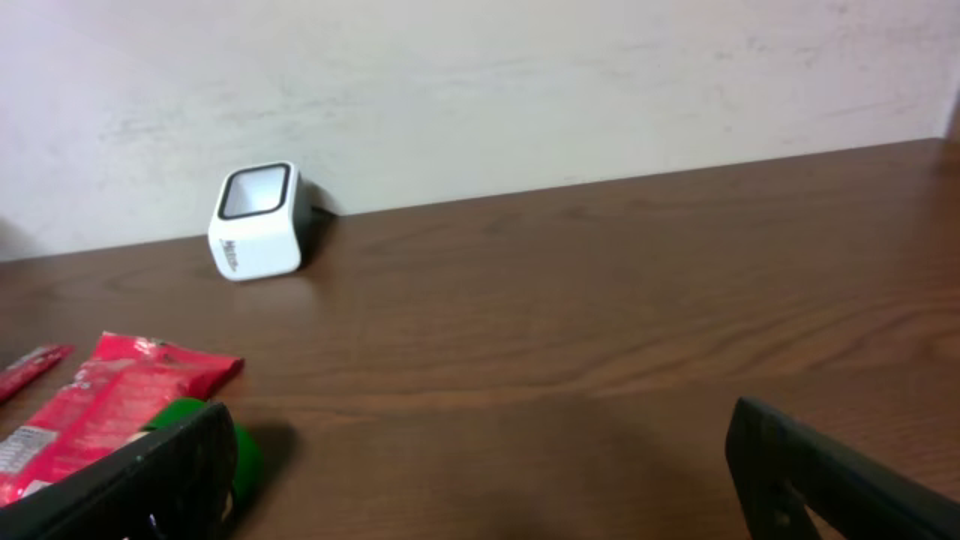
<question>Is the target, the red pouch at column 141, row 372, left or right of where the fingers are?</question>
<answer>left</answer>
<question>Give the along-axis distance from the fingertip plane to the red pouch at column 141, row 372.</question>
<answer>8.1 inches</answer>
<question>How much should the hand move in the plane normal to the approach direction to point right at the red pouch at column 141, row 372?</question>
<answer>left: 9.3 inches, down: 5.4 inches</answer>
